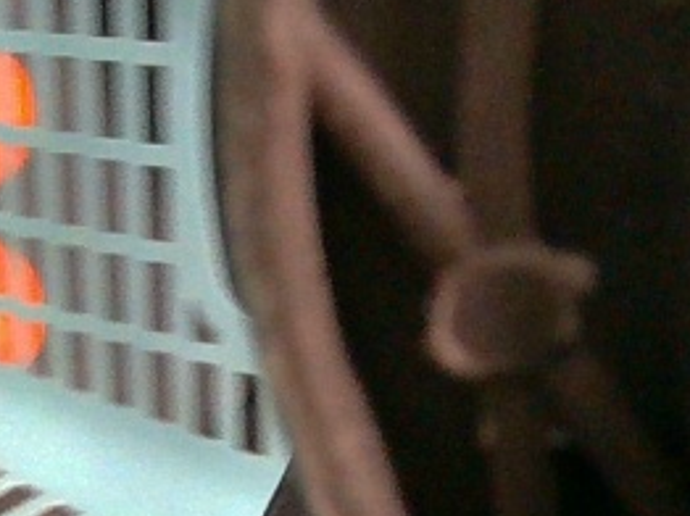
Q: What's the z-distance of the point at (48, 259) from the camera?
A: 309 millimetres
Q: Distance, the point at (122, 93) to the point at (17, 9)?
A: 40 millimetres
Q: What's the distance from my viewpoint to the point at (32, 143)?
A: 297 millimetres
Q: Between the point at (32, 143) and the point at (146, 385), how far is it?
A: 78 millimetres
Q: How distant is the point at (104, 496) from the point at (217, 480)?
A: 32 millimetres
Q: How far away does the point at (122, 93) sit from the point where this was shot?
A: 280 millimetres
